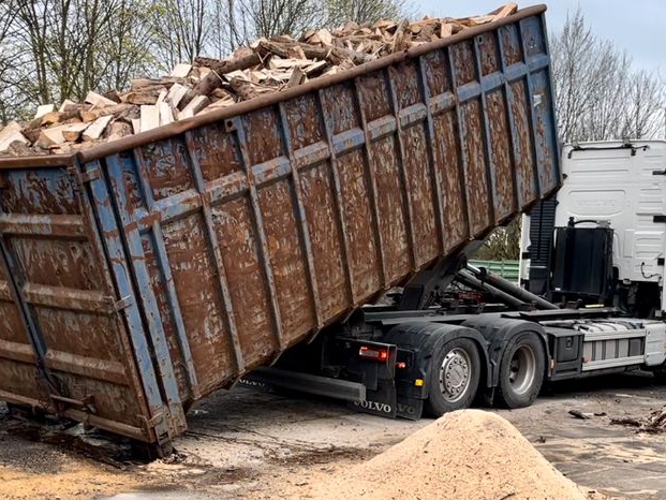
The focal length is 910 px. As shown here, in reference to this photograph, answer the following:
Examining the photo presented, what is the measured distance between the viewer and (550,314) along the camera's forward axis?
36.6ft

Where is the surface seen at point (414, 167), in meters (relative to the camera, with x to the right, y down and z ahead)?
(0.77, -0.77, 8.47)

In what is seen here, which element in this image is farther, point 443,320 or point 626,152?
point 626,152

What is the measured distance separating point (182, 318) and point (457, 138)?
3.52 metres

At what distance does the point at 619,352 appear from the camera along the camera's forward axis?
11422 millimetres

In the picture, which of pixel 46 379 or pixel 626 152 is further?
pixel 626 152

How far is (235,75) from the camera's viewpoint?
25.1ft

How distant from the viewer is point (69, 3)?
20399 mm

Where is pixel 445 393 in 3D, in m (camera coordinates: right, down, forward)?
(1.12, 1.42, 8.94)

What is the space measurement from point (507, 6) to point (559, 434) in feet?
14.5

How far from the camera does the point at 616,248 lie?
1207 centimetres

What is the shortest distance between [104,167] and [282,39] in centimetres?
302

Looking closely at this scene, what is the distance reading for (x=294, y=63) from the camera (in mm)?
7902

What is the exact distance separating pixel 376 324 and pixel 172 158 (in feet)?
10.9

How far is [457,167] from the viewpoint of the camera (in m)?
8.90

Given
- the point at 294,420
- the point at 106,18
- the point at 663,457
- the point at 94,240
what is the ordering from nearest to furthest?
the point at 94,240 < the point at 663,457 < the point at 294,420 < the point at 106,18

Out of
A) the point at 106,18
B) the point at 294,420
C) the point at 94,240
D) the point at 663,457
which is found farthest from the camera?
the point at 106,18

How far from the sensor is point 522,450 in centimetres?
554

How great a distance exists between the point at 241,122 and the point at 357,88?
1.33 metres

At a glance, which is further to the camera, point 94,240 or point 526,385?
point 526,385

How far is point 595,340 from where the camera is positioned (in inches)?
430

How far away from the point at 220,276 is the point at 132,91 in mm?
2064

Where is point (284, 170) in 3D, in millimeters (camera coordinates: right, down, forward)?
(-389, -645, 7318)
